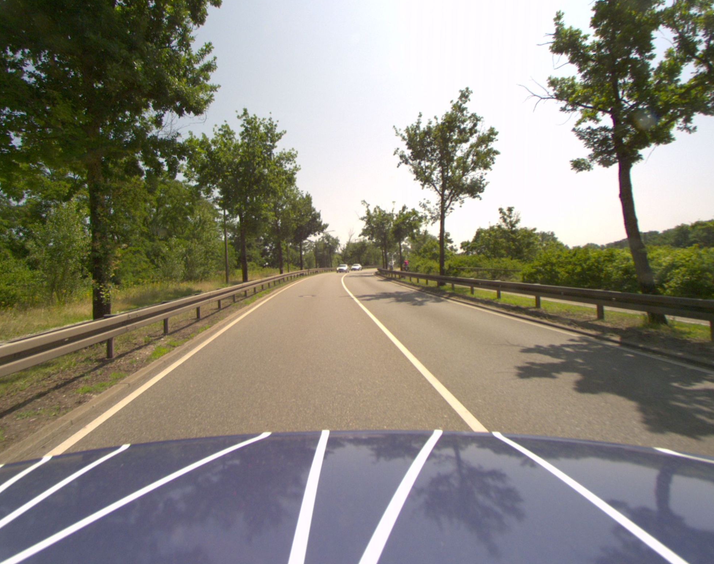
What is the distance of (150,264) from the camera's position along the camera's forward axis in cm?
2624

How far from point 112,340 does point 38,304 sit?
15144 millimetres

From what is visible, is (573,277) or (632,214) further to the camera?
(573,277)

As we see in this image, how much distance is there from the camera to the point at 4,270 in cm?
1685

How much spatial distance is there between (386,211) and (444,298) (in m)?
26.8

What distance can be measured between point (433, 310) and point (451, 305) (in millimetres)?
1537

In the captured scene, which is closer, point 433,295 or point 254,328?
point 254,328

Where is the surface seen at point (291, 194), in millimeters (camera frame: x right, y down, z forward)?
(-5980, -7813, 28967)

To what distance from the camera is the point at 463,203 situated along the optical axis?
17.4m

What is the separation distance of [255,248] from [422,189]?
44.8 metres

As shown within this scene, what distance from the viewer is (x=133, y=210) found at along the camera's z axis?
24163 mm

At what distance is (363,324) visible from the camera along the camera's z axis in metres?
9.05

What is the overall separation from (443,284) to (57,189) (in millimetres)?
24031

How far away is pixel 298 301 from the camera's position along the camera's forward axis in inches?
569

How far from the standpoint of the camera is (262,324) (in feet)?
30.3

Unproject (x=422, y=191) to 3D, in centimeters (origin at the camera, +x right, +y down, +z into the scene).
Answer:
(373, -534, 1973)

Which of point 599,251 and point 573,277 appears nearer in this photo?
point 599,251

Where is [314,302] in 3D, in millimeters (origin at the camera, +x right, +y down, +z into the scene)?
(-1889, 842, 13988)

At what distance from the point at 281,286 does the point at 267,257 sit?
147 ft

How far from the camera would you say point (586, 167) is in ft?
23.9

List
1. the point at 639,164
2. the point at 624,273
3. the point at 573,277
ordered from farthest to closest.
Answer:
the point at 573,277 → the point at 624,273 → the point at 639,164

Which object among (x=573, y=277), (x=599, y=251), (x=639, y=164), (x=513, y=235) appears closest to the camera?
(x=639, y=164)

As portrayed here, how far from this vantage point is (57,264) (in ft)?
42.5
